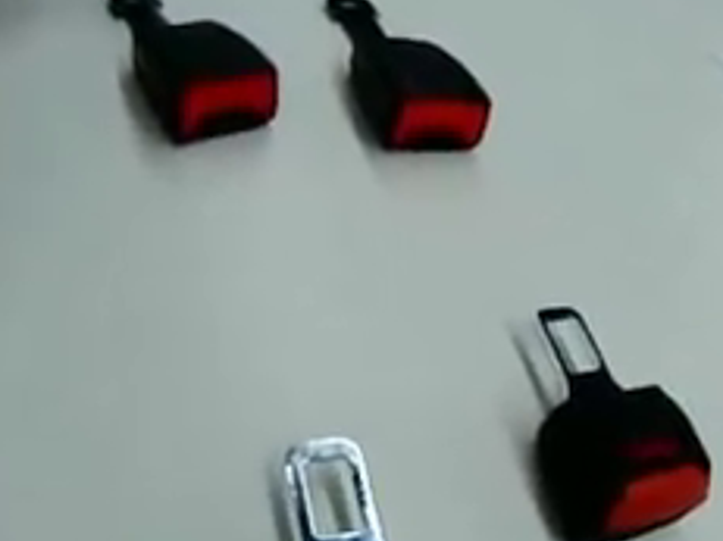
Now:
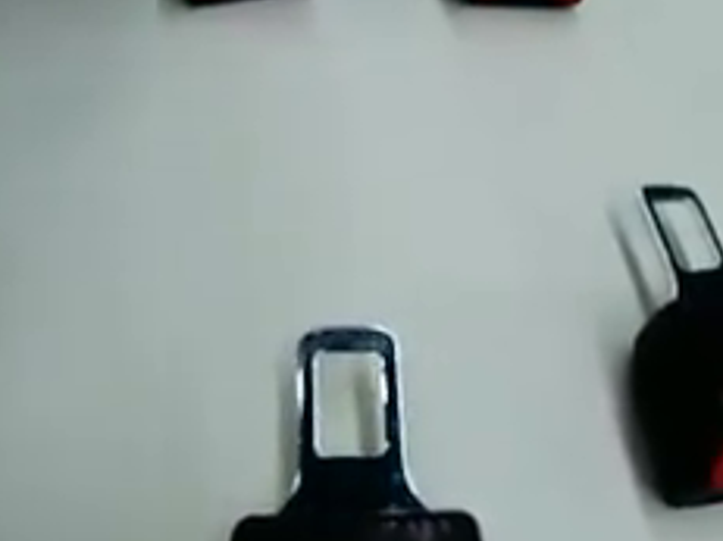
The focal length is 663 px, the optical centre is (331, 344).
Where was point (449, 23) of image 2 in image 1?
[369, 166]
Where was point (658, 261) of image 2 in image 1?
[552, 368]
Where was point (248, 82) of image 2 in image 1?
[209, 222]
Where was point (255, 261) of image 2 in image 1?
[237, 381]
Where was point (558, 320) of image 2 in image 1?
[476, 418]
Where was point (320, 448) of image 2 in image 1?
[316, 533]
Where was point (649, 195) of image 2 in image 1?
[543, 317]
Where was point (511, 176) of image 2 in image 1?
[431, 303]
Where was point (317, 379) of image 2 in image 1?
[304, 483]
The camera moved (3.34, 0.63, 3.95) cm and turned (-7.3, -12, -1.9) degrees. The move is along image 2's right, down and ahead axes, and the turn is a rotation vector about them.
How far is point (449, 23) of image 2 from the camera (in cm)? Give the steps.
In image 1: (369, 166)
Lens distortion: too large to triangulate
Depth ≈ 21.5 cm
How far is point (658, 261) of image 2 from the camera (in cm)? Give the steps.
In image 1: (552, 368)
Lens distortion: too large to triangulate
Depth ≈ 16.9 cm
